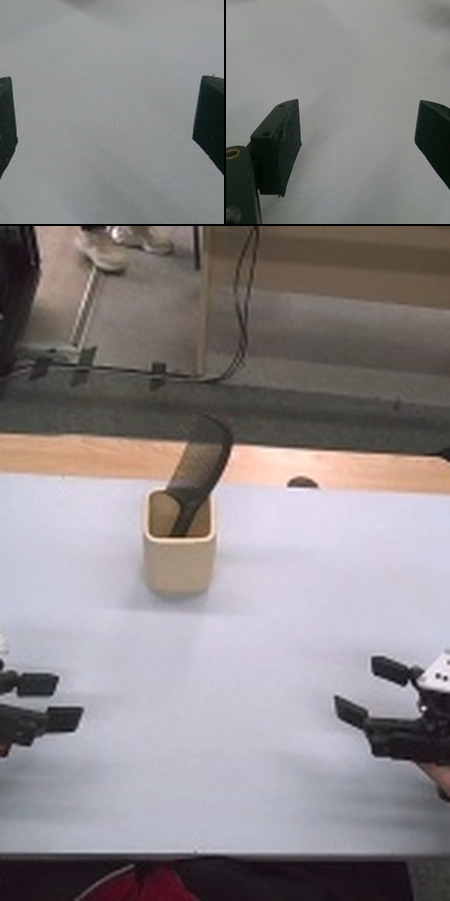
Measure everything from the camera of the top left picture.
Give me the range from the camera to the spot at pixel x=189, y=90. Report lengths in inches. The depth is 8.2 in.
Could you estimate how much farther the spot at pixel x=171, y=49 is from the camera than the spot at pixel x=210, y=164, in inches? 2.7 in farther.
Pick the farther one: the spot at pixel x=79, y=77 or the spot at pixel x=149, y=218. The spot at pixel x=79, y=77 lies farther out.
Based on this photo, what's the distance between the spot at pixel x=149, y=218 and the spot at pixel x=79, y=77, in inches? I'd say 4.6 in.
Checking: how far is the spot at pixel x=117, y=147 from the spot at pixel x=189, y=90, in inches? Roughly 2.8 in.
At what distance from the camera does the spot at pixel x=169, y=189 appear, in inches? Looks like 6.4 in.
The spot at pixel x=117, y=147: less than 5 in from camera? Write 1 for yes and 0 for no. 0
